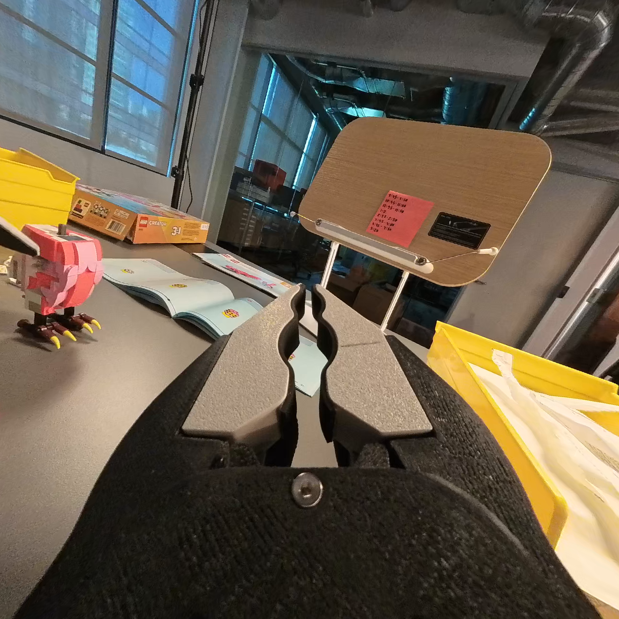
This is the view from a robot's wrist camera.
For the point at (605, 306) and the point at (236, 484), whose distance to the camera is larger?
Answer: point at (605, 306)
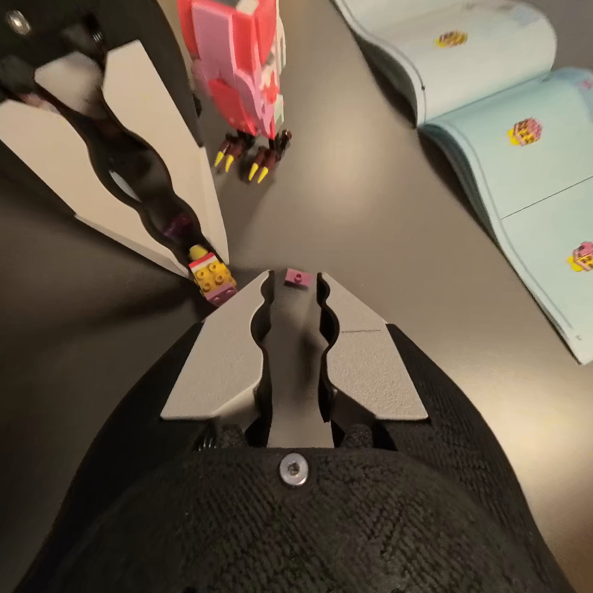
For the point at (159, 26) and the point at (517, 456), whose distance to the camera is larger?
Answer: point at (517, 456)
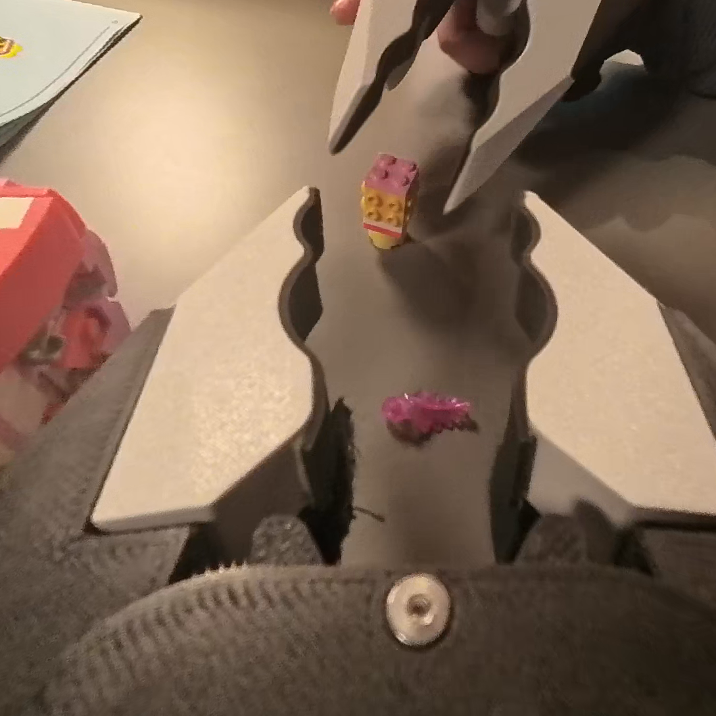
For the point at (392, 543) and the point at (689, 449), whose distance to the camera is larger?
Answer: point at (392, 543)
